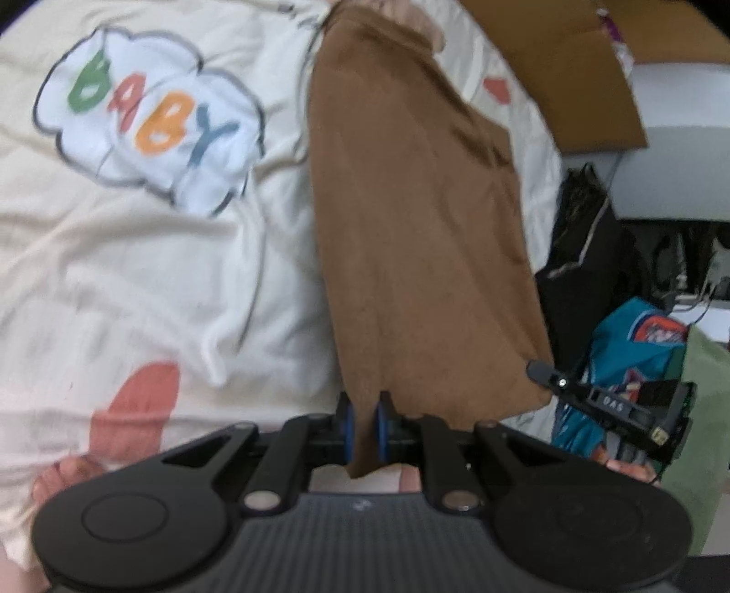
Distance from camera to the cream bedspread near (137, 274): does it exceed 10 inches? no
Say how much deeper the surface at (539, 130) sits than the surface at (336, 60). About 10.0 inches further away.
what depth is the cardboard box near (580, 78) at Close to 14.3 inches.
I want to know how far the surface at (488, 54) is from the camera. It's roughly 13.9 inches from the lens.
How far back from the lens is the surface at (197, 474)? Approximately 2.5 inches.
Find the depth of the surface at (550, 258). Approximately 17.2 inches.
